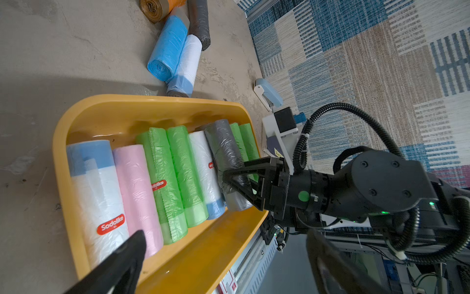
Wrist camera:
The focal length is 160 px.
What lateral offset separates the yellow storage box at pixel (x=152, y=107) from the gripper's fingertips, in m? Around 0.098 meters left.
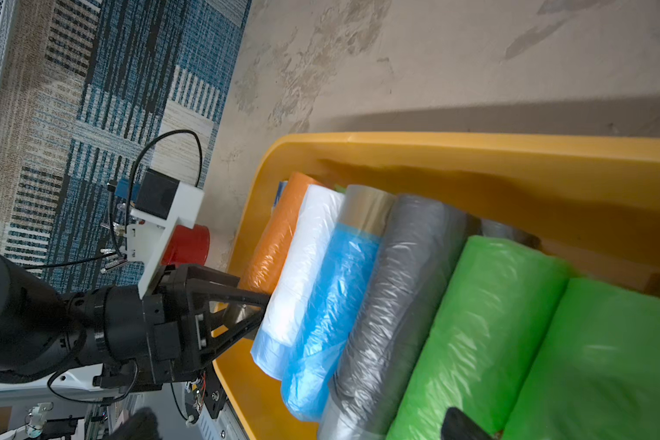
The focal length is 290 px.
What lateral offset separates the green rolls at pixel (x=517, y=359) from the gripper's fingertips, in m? Around 0.090 meters right.
